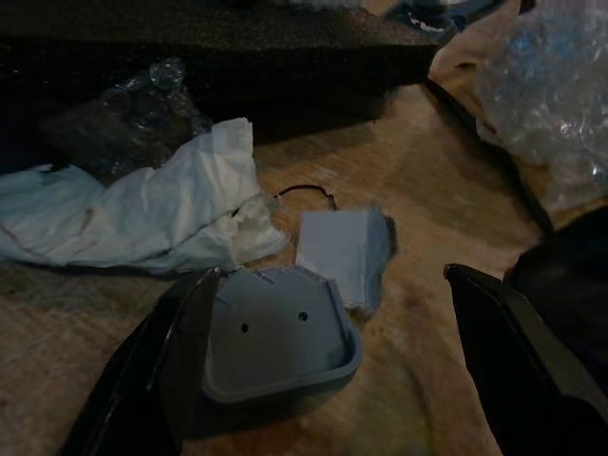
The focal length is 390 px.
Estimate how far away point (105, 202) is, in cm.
11.8
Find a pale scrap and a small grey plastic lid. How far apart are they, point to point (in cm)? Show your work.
Pale scrap: pixel (341, 250), depth: about 13.6 cm
Small grey plastic lid: pixel (275, 333), depth: about 10.5 cm
Gap across the image: about 2.9 cm
Depth gap = 13.6 - 10.5 = 3.1 cm
Distance = sqrt(gap across the image^2 + depth gap^2) = sqrt(2.9^2 + 3.1^2) = 4.2 cm
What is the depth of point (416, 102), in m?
0.232
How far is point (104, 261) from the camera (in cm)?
11.0
